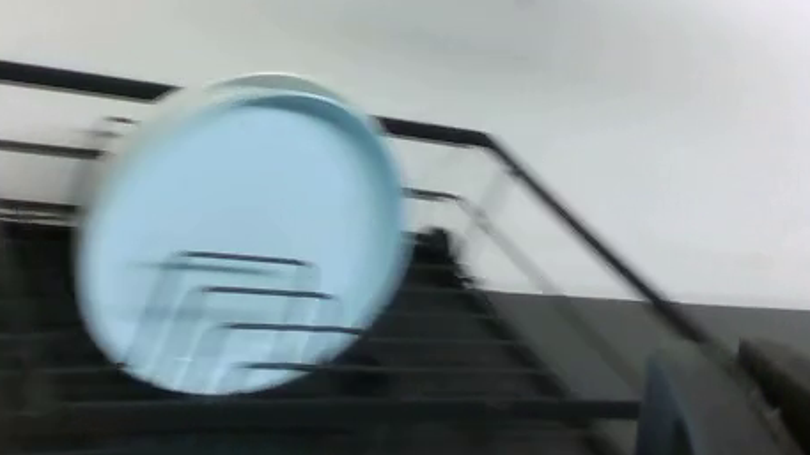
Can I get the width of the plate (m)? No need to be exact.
0.20 metres.
